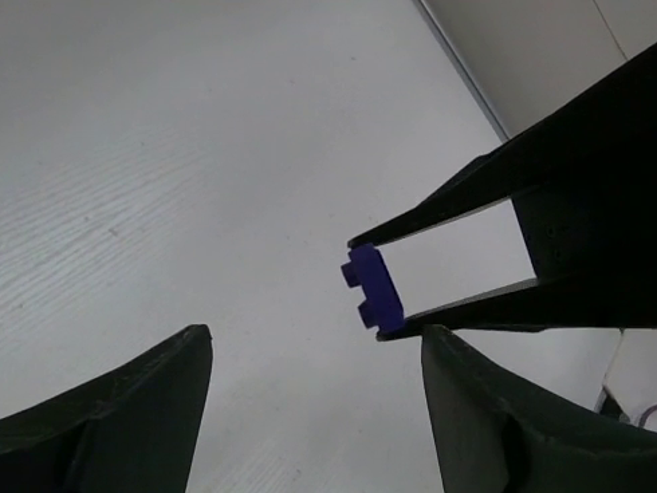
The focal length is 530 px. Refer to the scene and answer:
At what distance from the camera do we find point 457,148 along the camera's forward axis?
0.65 metres

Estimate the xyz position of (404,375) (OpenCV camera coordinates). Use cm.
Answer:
(7.1, 12.2, 48.7)

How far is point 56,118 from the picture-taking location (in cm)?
37.8

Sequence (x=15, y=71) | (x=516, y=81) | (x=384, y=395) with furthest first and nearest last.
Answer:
(x=516, y=81), (x=384, y=395), (x=15, y=71)

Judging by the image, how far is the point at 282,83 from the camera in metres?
0.51

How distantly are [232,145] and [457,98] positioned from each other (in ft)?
1.14

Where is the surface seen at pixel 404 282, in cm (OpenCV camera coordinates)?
(7.6, 3.6, 52.5)

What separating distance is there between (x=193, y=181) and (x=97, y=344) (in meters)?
0.15

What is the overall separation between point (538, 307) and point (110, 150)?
1.093 ft

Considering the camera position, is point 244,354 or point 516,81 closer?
point 244,354

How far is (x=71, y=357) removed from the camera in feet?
1.09

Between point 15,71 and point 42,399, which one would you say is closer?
point 42,399

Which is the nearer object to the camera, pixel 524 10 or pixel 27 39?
pixel 27 39

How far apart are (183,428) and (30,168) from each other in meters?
0.30

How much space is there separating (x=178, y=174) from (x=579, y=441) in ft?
1.29

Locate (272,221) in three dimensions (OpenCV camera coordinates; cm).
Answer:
(-4.8, -2.1, 45.6)

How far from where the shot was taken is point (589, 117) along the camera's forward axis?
15.6 centimetres

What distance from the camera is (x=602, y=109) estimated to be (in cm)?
15.4

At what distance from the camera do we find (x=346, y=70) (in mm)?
572

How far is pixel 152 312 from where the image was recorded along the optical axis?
372mm

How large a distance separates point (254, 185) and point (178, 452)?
354mm

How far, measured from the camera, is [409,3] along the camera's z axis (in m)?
0.68

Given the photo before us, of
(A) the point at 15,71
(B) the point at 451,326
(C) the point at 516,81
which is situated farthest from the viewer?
(C) the point at 516,81
